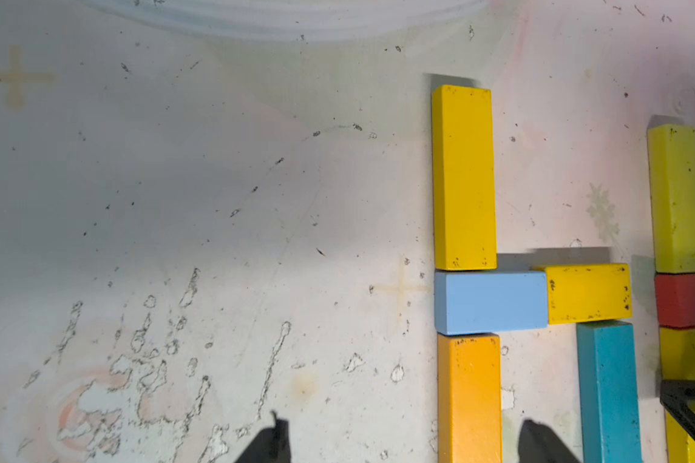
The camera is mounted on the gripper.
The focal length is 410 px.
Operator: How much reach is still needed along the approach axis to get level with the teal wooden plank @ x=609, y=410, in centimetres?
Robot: 9.1
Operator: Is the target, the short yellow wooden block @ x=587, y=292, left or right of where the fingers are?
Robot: right
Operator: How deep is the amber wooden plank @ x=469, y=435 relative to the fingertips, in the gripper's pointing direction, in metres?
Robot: 0.067
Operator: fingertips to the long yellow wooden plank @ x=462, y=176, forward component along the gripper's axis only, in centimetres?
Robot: 12.9
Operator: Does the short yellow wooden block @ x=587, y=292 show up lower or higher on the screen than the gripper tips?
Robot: higher
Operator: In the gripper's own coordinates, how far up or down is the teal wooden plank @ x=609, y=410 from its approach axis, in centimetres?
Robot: 11.4 down
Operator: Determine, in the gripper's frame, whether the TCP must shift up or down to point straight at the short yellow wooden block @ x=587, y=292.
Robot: down
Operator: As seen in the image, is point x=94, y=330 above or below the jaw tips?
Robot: above
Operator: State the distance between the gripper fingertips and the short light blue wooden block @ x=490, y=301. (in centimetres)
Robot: 12.1
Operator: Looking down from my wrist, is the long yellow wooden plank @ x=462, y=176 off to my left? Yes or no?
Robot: no
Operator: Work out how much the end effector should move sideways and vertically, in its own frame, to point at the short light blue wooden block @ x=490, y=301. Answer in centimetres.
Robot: 4.3 right / 5.0 down
